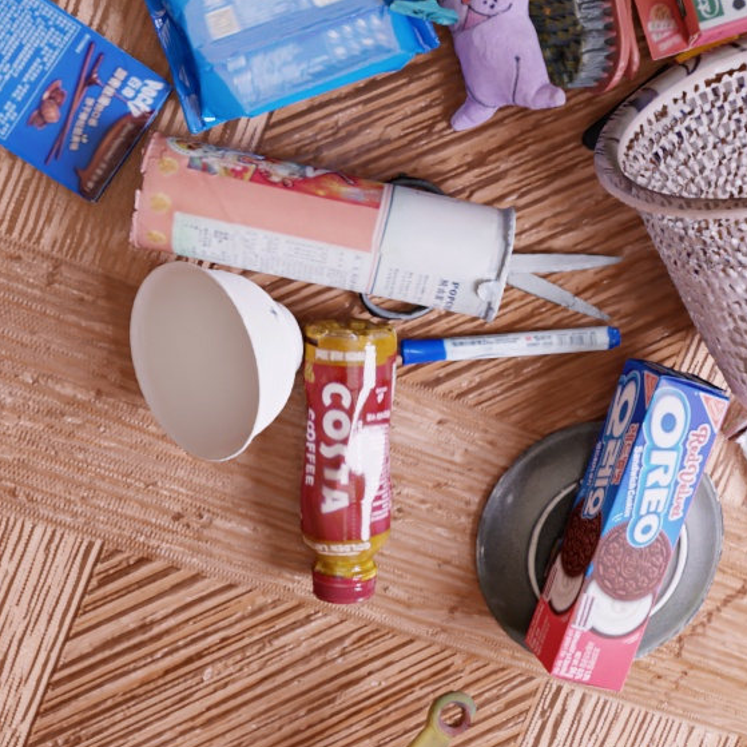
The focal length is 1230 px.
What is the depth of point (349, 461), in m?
0.738
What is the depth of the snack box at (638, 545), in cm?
79.1
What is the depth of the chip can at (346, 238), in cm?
72.3
